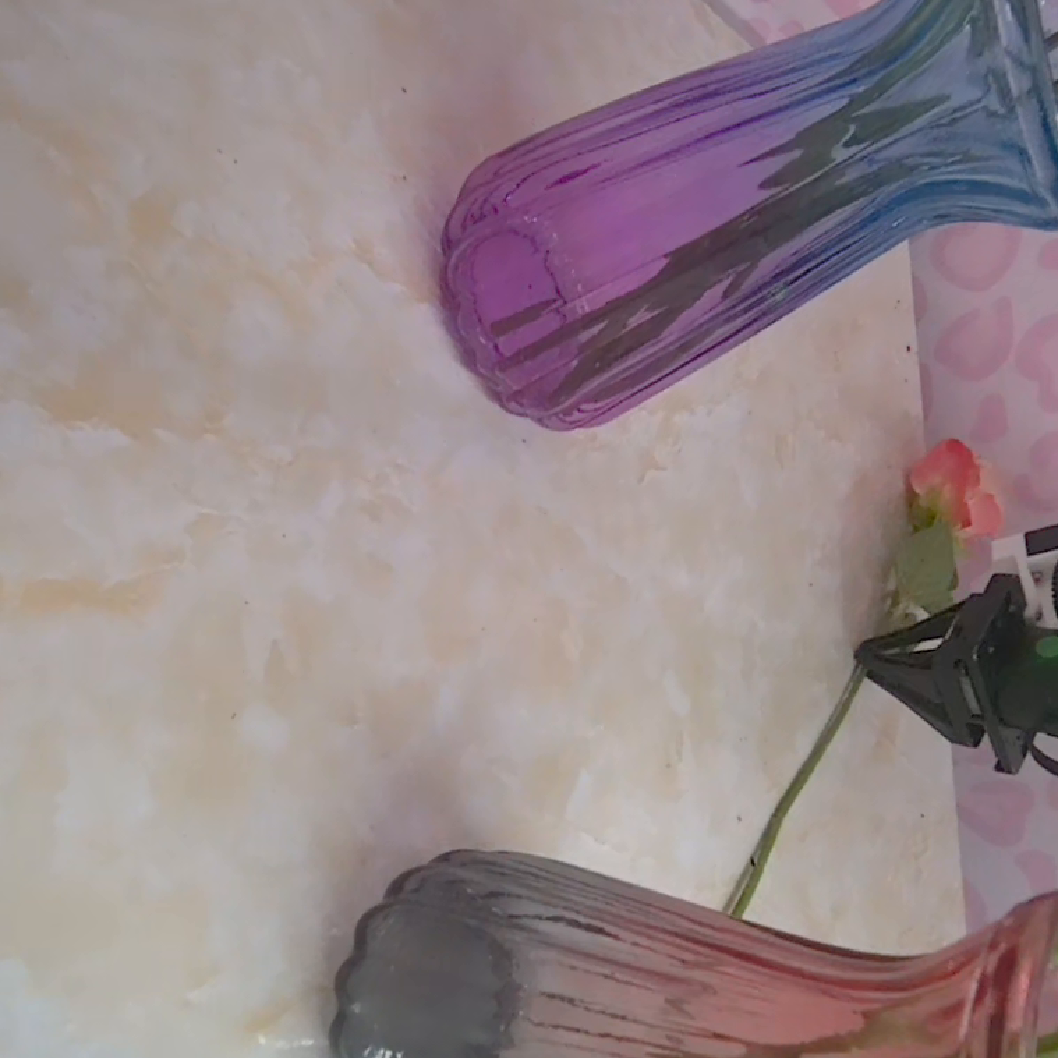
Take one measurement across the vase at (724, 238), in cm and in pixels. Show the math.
Real span ≈ 21.3 cm
Opposite edges: (486, 388), (1044, 39)
Apparent span = √((1044 − 486)² + (388 − 39)²) = 658 px
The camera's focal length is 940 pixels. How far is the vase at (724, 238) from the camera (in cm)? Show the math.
Depth = focal length × real span / apparent span = 940 × 21.3 / 658 = 30.4 cm
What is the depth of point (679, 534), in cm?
48.4
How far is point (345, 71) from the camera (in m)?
0.348
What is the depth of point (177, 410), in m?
0.289
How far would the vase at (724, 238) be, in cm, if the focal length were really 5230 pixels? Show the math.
Depth = focal length × real span / apparent span = 5230 × 21.3 / 658 = 169.3 cm
